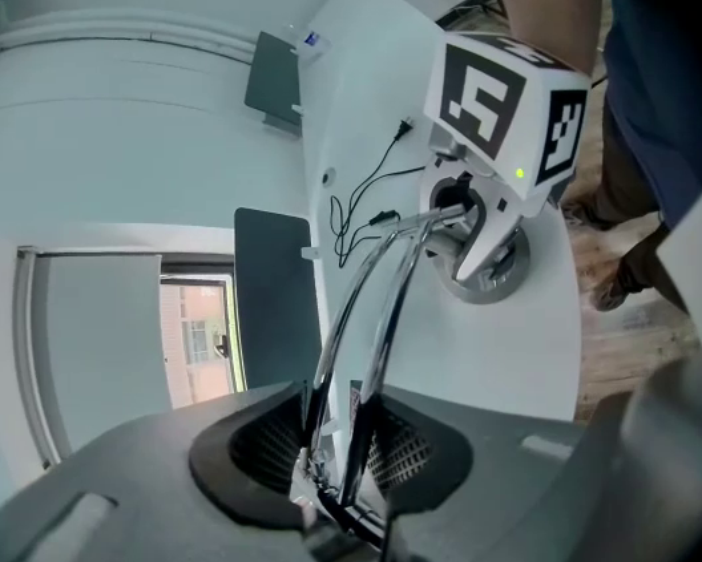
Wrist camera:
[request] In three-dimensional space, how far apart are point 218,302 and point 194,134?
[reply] approximately 75.6 cm
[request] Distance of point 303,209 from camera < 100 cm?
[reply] yes
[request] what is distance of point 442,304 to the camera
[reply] approximately 34.6 cm
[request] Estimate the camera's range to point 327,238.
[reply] approximately 59.3 cm
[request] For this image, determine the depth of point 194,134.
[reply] approximately 47.1 cm
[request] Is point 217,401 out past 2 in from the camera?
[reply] yes
